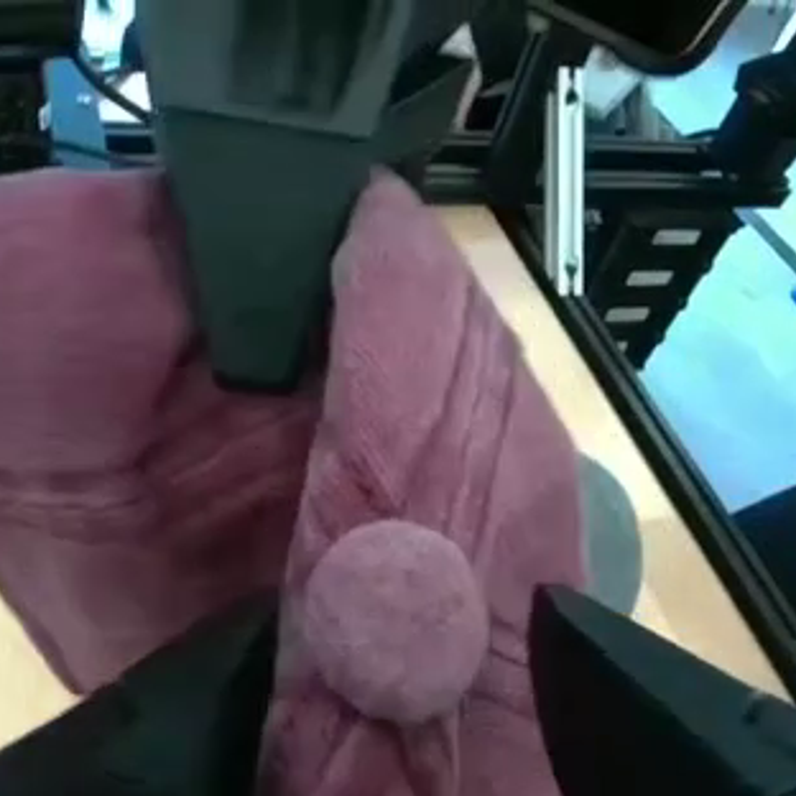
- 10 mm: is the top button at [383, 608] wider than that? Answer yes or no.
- Yes.
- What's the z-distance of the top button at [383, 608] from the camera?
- Approx. 93 mm.
